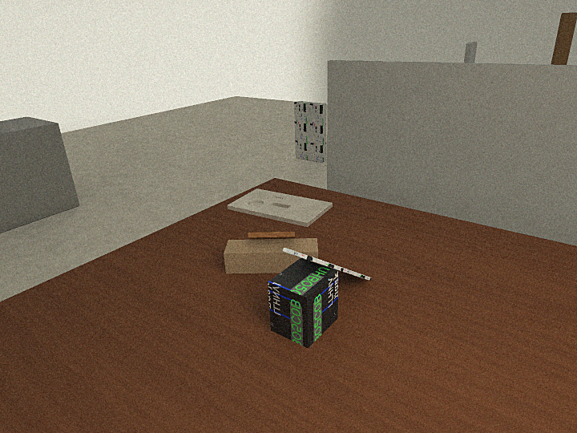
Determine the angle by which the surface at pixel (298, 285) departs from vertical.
~90°
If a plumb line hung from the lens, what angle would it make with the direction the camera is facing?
~65°
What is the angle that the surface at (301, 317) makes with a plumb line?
~0°
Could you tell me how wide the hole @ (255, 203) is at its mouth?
~3 centimeters
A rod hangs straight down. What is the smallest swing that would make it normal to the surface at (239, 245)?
~0°
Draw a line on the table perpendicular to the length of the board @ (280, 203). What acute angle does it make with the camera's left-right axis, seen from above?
~58°
